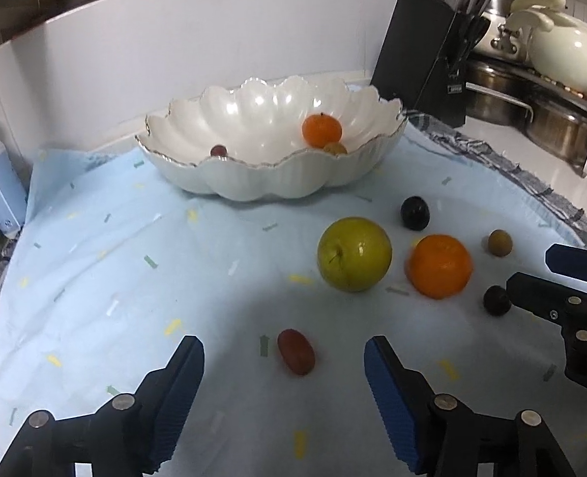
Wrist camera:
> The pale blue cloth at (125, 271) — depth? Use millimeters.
228
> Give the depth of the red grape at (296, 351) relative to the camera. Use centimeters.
16.5
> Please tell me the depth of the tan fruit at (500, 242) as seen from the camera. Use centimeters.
21.8
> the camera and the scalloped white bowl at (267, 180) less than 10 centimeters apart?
no
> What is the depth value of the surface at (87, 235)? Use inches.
10.8
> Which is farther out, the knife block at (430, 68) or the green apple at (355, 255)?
knife block
